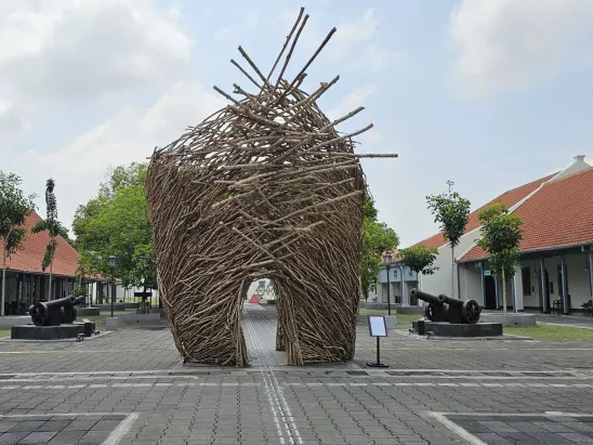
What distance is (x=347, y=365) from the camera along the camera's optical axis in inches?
458

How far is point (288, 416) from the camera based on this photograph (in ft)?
23.0

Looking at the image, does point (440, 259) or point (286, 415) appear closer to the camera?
point (286, 415)

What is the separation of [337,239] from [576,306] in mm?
24985

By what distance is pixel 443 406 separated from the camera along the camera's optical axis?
7.89 m

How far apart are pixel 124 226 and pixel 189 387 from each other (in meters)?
22.6

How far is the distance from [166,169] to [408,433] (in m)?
6.88

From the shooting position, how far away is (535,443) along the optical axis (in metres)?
6.04

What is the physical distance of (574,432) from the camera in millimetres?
6543

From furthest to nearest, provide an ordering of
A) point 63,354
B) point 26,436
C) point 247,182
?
point 63,354
point 247,182
point 26,436

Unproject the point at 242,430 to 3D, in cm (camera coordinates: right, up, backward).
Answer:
(-57, -220, -623)

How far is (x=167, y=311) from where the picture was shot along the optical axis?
11.2 meters

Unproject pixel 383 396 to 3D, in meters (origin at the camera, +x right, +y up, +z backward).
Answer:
(1.19, -2.43, -8.43)

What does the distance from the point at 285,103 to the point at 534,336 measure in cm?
1303

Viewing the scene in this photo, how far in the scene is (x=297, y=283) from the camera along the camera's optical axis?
10.7 meters

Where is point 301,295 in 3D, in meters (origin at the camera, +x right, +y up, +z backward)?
(0.07, -1.33, -10.90)

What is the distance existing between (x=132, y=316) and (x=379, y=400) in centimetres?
1938

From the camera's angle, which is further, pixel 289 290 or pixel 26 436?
pixel 289 290

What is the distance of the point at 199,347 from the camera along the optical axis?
1110 centimetres

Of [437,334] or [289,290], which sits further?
[437,334]

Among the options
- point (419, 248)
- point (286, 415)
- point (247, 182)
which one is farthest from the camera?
point (419, 248)

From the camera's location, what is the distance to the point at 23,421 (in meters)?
6.47

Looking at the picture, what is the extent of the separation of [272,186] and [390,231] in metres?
32.9
